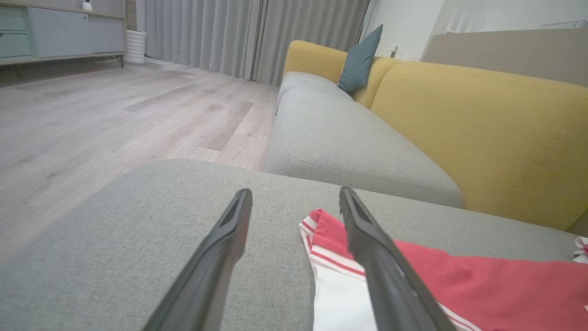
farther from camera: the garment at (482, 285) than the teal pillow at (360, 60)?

No

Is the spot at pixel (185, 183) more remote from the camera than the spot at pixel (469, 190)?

No

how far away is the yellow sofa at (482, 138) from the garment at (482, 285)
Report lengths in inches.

23.8

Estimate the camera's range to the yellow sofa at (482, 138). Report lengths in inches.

25.7

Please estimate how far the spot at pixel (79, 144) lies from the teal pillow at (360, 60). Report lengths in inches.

69.6

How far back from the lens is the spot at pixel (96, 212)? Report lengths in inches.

9.9

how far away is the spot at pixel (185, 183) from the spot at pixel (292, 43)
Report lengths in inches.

106.4

